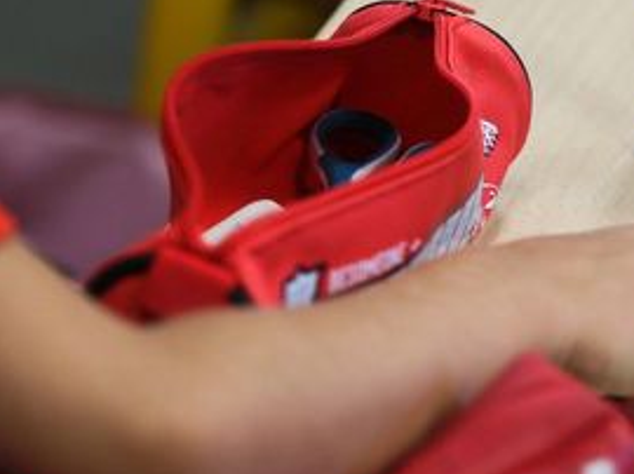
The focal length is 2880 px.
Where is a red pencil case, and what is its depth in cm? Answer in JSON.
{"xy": [273, 141], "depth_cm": 94.5}
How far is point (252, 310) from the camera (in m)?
0.827
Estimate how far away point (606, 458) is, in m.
0.822
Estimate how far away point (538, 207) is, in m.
1.008
